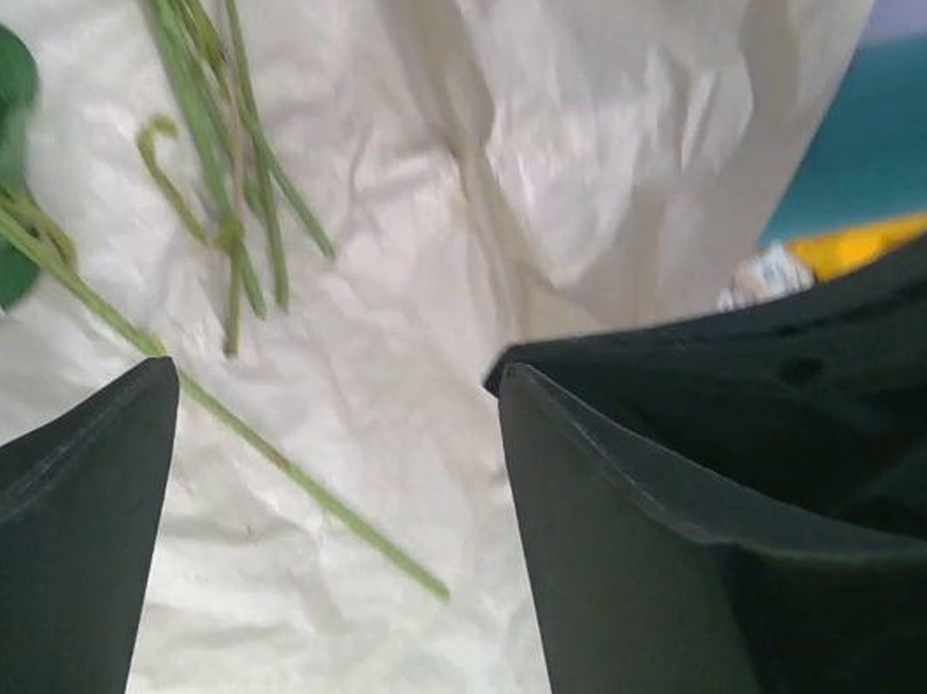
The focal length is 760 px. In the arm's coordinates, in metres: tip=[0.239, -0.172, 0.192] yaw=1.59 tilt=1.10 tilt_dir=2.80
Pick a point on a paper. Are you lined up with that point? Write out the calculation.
Paper: pixel (552, 27)
Going straight down, the gripper lands at: (87, 369)
Error right in the image ≈ 0.183 m
Error up in the image ≈ 0.159 m
Image right, in the arm's axes = (cos(yaw), sin(yaw)) = (cos(1.59), sin(1.59)) = (-0.019, 1.000)
Image up, in the arm's axes = (-sin(yaw), cos(yaw)) = (-1.000, -0.019)
Move = error right × image right + error up × image up = 0.183 × (-0.019, 1.000) + 0.159 × (-1.000, -0.019) = (-0.162, 0.180) m
New position = tip + move = (0.239, -0.172) + (-0.162, 0.180) = (0.077, 0.008) m
Length of the move = √((-0.162)² + 0.180²) = 0.242 m
Lined up (within 0.02 m)? 0.242 ≥ 0.02, so no
